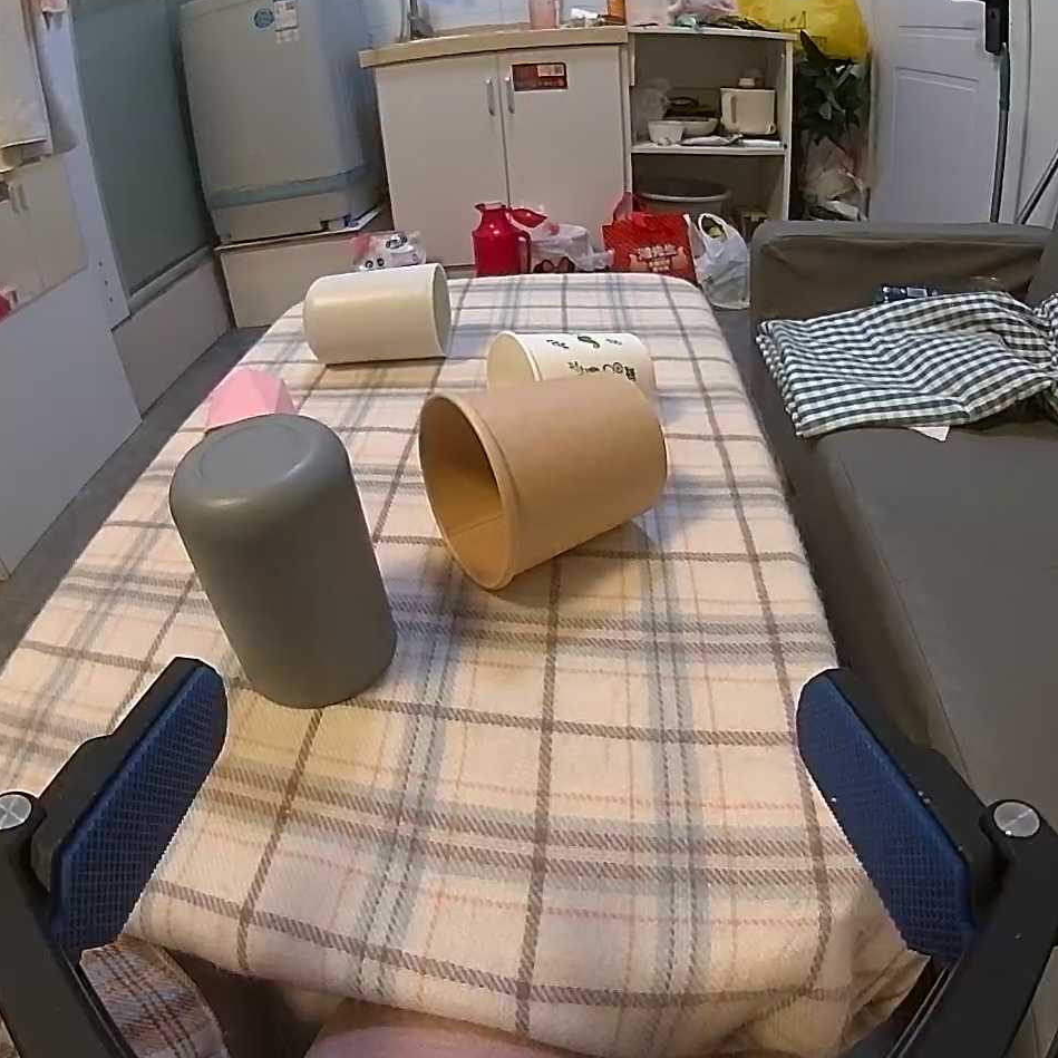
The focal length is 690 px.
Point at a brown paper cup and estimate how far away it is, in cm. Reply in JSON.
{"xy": [530, 472], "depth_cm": 26.8}
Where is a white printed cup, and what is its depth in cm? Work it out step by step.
Position in the image: (517, 357)
Edge pixels: (487, 357), (653, 366)
Span in the image = √((653 − 487)² + (366 − 357)²) = 166 px
Actual span ≈ 9.5 cm
Distance from the camera = focal length × actual span / span in the image = 690 × 9.5 / 166 = 39.5 cm
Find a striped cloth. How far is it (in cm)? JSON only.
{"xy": [951, 357], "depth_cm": 78.0}
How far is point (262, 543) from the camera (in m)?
0.21
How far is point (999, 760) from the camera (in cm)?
38.5
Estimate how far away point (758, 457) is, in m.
0.38
